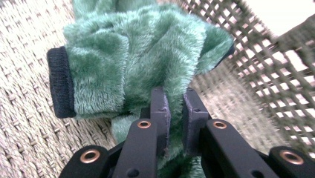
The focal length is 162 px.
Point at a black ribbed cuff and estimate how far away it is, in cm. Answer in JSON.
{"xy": [61, 84], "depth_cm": 10.2}
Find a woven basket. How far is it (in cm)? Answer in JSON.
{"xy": [29, 122], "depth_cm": 15.2}
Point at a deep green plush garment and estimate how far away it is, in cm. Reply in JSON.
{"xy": [138, 63], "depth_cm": 11.2}
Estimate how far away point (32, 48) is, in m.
0.17
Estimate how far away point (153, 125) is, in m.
0.07
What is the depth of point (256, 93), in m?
0.18
